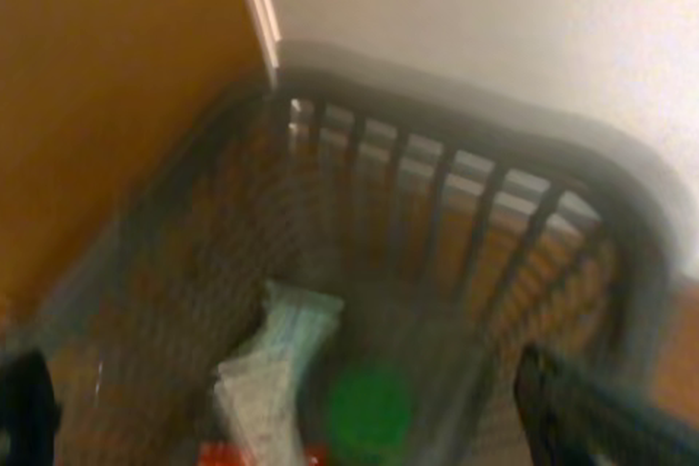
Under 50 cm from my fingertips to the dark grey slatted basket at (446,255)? Yes.
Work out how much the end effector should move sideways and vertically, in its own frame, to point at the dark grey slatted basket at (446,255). 14.7 cm right, then 16.2 cm down.
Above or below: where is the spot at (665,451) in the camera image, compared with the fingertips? Below.
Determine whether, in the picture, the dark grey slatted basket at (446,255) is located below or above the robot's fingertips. Above.
